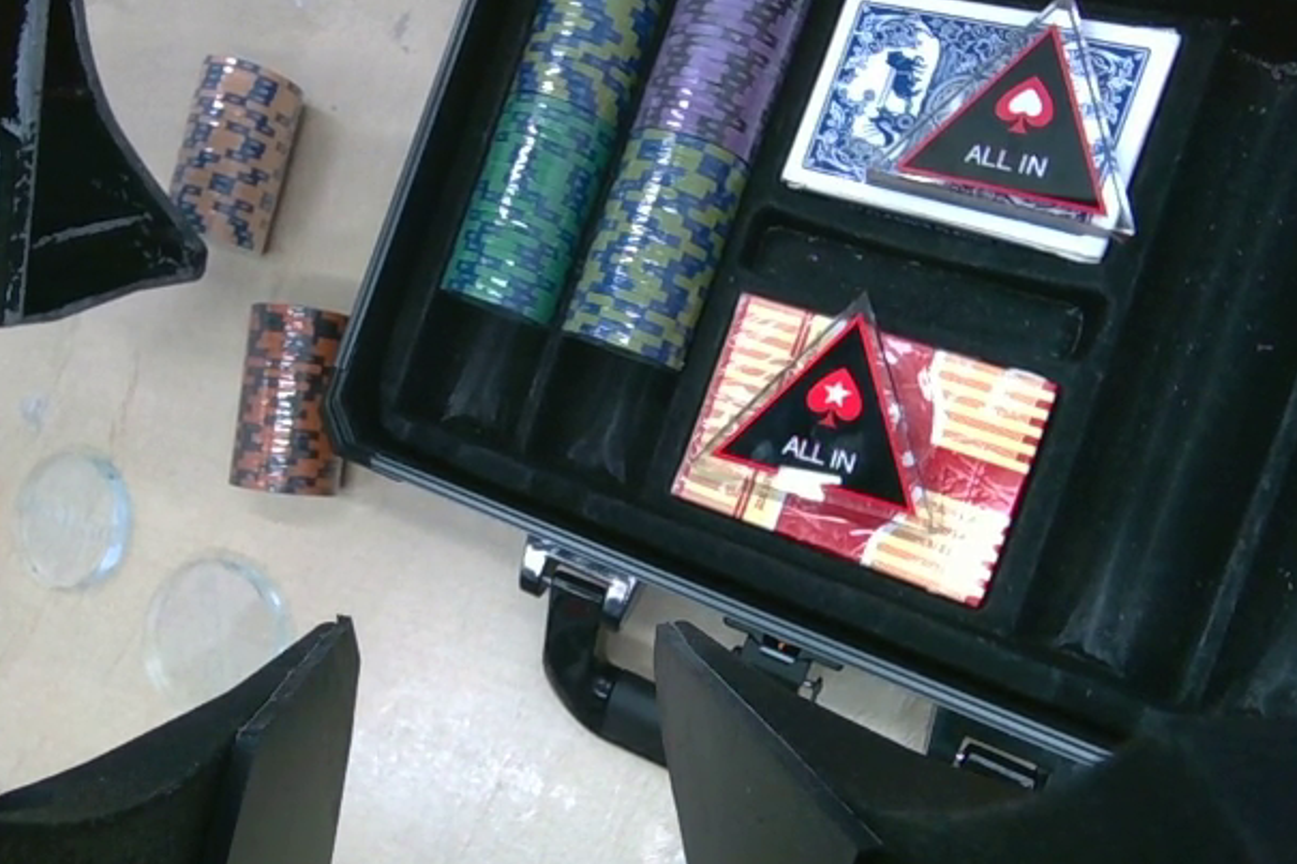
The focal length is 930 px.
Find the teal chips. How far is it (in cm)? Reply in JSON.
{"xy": [560, 114], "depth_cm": 29.3}
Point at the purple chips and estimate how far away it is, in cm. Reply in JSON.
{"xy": [729, 43], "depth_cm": 27.5}
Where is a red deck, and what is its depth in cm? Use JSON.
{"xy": [991, 457], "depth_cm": 25.6}
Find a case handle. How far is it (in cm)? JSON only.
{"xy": [599, 680], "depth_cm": 29.3}
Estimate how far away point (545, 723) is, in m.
0.322
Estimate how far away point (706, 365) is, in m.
0.289
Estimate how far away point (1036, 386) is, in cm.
25.4
